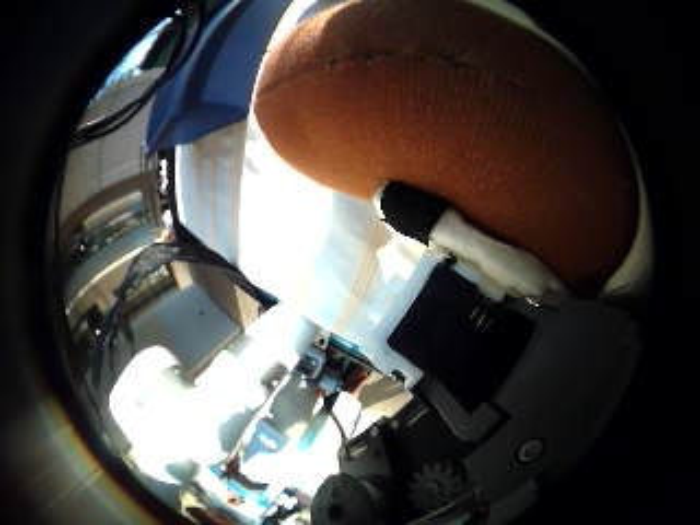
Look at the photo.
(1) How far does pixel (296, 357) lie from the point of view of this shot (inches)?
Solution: 8.9 inches
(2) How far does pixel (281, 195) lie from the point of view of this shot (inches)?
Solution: 6.1 inches
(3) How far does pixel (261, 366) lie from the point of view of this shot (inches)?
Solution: 7.0 inches
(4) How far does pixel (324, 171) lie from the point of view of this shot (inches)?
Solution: 4.7 inches
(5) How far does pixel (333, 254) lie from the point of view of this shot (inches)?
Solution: 6.3 inches
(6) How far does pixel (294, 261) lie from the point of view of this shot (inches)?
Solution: 7.3 inches
